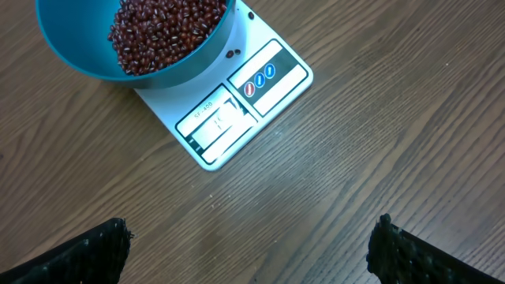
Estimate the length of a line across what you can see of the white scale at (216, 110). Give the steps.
Actual size ≈ 15.2 cm
Opposite edges: (172, 133), (281, 37)
Size in the image = sqrt((281 - 172)^2 + (133 - 37)^2) = 145 px
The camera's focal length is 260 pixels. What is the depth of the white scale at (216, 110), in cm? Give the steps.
Distance = focal length * actual size / size in the image = 260 * 15.2 / 145 = 27.3 cm
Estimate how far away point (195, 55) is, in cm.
19.7
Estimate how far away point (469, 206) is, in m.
0.25
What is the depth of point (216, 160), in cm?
26.0
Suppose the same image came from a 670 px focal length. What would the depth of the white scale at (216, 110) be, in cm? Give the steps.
Distance = focal length * actual size / size in the image = 670 * 15.2 / 145 = 70.2 cm
